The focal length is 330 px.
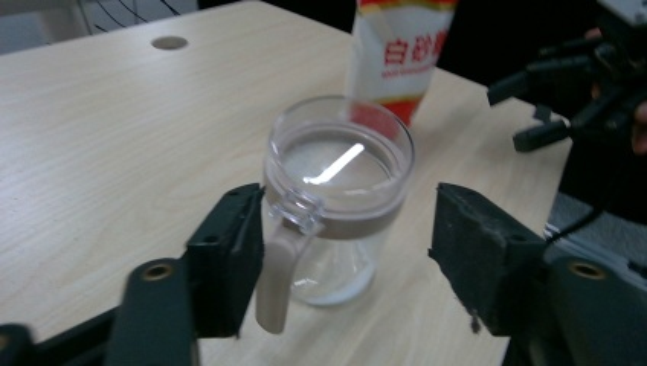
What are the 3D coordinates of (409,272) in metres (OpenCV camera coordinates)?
(0.064, 0.066, 0.247)

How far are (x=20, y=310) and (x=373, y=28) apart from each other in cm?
29.7

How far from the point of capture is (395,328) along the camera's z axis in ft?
0.709

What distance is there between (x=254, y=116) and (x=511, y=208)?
27.5cm

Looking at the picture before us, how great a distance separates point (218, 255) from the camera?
0.231ft

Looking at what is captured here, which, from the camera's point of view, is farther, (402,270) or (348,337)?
(402,270)

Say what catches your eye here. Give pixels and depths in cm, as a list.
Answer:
- handle (276, 278): 14.8 cm

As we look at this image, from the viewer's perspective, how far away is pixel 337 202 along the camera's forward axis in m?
0.158

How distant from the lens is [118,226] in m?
0.245

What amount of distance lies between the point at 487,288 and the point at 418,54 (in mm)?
241

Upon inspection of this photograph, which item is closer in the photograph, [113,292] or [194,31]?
[113,292]

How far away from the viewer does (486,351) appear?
0.211 metres

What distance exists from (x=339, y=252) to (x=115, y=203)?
19.1 centimetres

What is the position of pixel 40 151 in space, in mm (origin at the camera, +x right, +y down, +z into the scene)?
(-249, -28, 289)

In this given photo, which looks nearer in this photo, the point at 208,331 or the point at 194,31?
the point at 208,331

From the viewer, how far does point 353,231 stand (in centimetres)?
15.9

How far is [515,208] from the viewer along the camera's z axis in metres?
0.307

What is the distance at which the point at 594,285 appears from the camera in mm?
58
